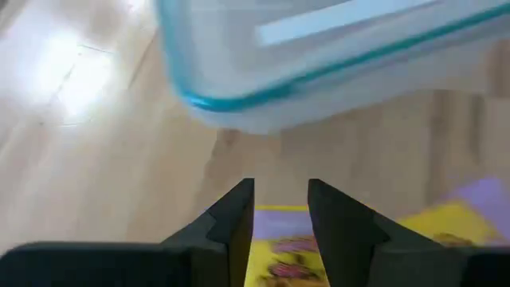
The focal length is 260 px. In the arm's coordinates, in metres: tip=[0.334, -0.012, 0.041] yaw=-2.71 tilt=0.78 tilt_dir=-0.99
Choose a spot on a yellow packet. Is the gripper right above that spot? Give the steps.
Yellow packet: pixel (278, 247)
Spot straight below the gripper: (286, 212)
Gap right in the image ≈ -0.006 m
Gap up in the image ≈ -0.020 m
Image right, in the arm's axes = (cos(yaw), sin(yaw)) = (cos(-2.71), sin(-2.71)) = (-0.908, -0.418)
Image up, in the arm's axes = (-sin(yaw), cos(yaw)) = (0.418, -0.908)
Move = gap right * image right + gap up * image up = -0.006 * (-0.908, -0.418) + (-0.020) * (0.418, -0.908) = (-0.003, 0.021) m
Goal = tip + move = (0.334, -0.012) + (-0.003, 0.021) = (0.331, 0.009) m
Length of the move = sqrt((-0.003)^2 + 0.021^2) = 0.021 m
Lined up (within 0.02 m)? 0.021 >= 0.02, so no
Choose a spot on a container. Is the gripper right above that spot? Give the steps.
Container: pixel (319, 55)
Spot straight below the gripper: (286, 212)
Gap right in the image ≈ 0.030 m
Gap up in the image ≈ 0.114 m
Image right, in the arm's axes = (cos(yaw), sin(yaw)) = (cos(-2.71), sin(-2.71)) = (-0.908, -0.418)
Image up, in the arm's axes = (-sin(yaw), cos(yaw)) = (0.418, -0.908)
Move = gap right * image right + gap up * image up = 0.030 * (-0.908, -0.418) + 0.114 * (0.418, -0.908) = (0.020, -0.116) m
Goal = tip + move = (0.334, -0.012) + (0.020, -0.116) = (0.354, -0.128) m
Length of the move = sqrt(0.020^2 + (-0.116)^2) = 0.118 m
Lined up (within 0.02 m)? 0.118 >= 0.02, so no
